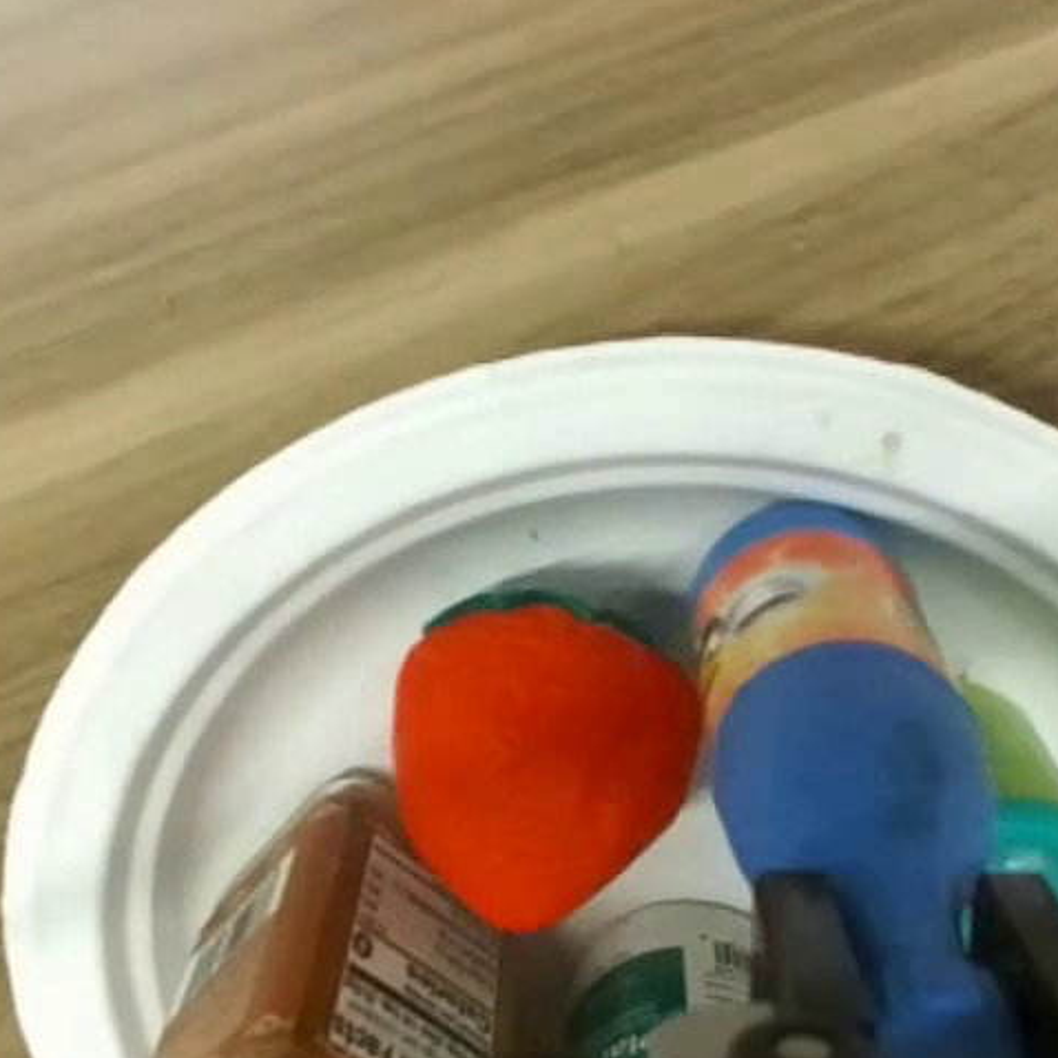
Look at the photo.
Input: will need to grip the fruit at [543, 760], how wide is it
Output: approx. 4.3 cm
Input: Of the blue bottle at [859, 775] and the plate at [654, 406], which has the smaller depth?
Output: the blue bottle
